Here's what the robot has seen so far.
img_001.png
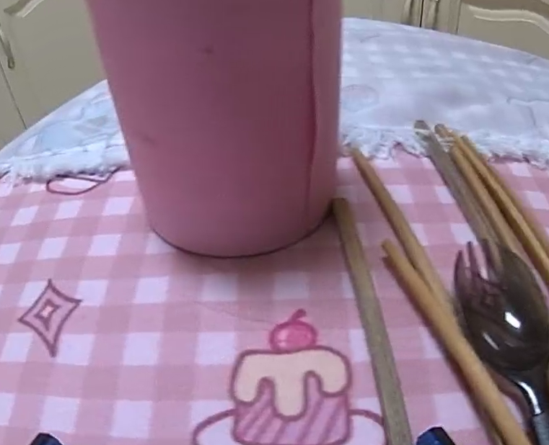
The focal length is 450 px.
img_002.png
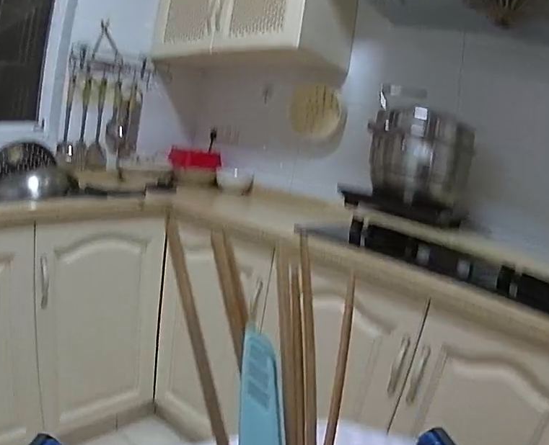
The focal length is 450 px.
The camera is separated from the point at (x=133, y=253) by 1243 mm.
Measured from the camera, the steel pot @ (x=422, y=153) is 1059 mm away.
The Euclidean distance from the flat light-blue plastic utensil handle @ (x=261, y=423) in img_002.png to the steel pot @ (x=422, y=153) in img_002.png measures 960 mm.
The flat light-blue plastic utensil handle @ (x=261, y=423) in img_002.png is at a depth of 222 mm.
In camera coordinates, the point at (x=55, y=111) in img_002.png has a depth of 1531 mm.
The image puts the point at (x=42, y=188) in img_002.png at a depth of 1116 mm.
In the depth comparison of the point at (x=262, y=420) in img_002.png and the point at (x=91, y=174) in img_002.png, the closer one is the point at (x=262, y=420) in img_002.png.
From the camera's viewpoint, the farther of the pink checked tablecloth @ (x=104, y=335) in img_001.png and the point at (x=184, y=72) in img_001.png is the pink checked tablecloth @ (x=104, y=335) in img_001.png.
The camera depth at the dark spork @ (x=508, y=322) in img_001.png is 124 mm.
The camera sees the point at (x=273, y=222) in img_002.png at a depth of 1206 mm.
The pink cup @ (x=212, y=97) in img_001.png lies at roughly 120 mm from the camera.
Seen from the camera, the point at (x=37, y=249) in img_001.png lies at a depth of 170 mm.
